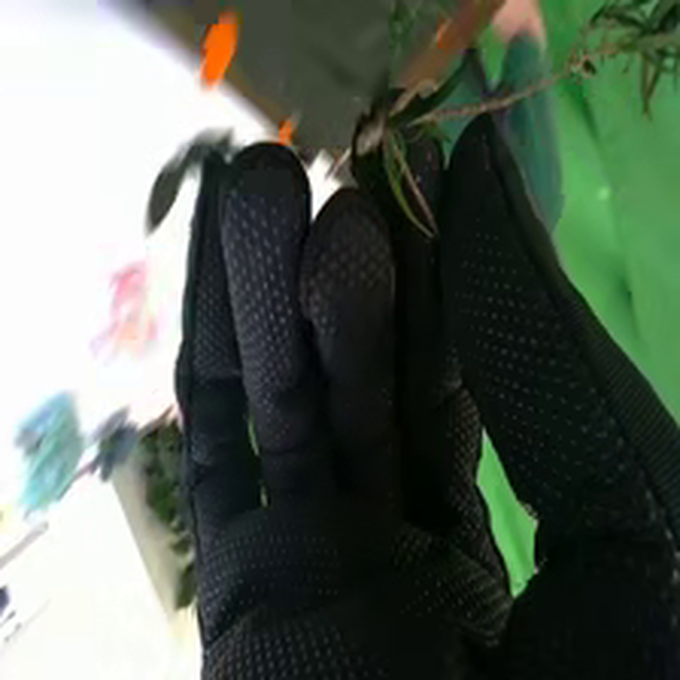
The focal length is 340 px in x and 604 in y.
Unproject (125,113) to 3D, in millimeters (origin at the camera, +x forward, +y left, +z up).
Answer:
(124, 79, 46)

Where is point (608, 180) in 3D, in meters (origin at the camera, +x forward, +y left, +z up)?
(1.142, -0.892, 0.297)

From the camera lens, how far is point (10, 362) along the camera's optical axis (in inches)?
6.49

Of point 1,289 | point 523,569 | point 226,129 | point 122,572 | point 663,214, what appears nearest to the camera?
point 1,289

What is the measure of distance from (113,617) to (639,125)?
355.7cm

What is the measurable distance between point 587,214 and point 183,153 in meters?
1.359

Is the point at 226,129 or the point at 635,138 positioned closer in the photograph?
the point at 226,129

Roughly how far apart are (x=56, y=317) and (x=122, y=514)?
308.0 cm

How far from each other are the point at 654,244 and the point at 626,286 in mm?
109

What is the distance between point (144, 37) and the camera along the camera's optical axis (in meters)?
0.112

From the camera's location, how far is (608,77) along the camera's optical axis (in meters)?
1.135

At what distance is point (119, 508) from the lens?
268.2 centimetres

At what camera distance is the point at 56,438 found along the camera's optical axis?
212 millimetres

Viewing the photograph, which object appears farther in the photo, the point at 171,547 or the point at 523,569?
the point at 171,547

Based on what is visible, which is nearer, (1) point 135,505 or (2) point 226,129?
(2) point 226,129

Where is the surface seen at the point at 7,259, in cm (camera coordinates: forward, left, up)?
(12.6, 12.4, 1.6)

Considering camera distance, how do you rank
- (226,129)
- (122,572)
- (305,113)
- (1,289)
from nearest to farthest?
(1,289) → (226,129) → (305,113) → (122,572)

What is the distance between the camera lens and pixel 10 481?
24.8 cm

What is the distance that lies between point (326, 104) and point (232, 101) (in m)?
0.090

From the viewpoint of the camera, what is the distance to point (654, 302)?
1139mm

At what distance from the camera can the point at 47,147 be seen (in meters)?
0.110

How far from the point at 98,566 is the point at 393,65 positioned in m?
3.255

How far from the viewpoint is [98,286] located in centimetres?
17.7
